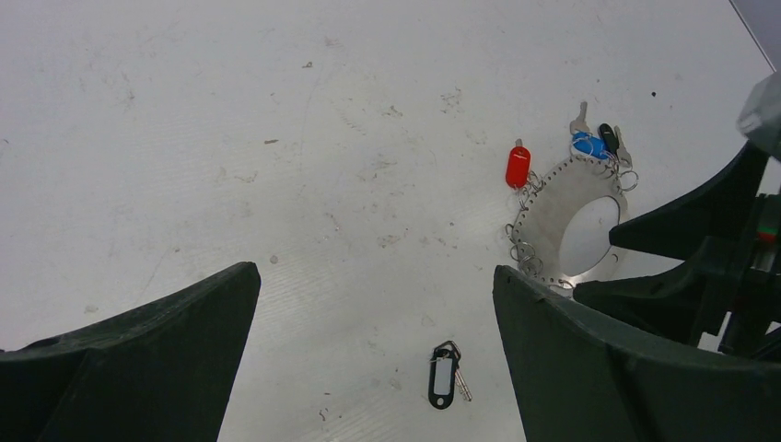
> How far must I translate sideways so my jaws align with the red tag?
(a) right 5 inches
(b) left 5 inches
a
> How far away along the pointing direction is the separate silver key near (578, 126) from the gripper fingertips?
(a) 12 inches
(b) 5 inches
a
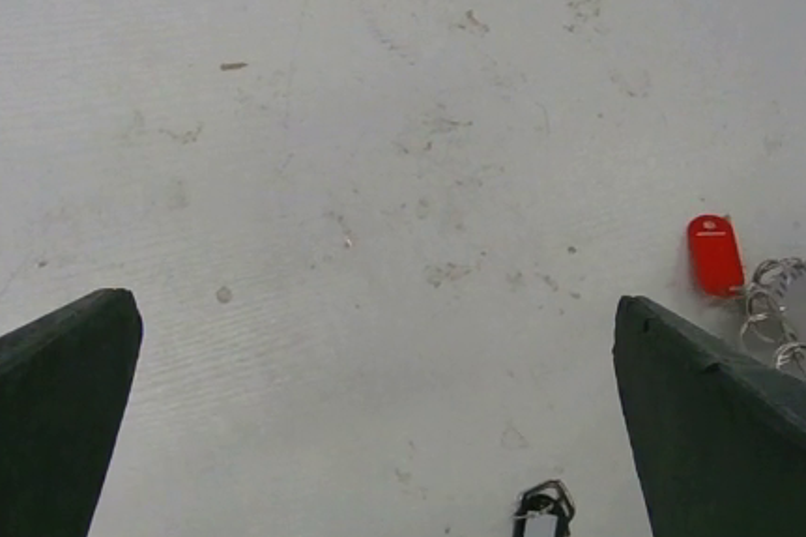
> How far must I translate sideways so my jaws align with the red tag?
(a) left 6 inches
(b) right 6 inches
b
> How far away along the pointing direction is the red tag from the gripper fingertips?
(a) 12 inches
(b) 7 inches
b
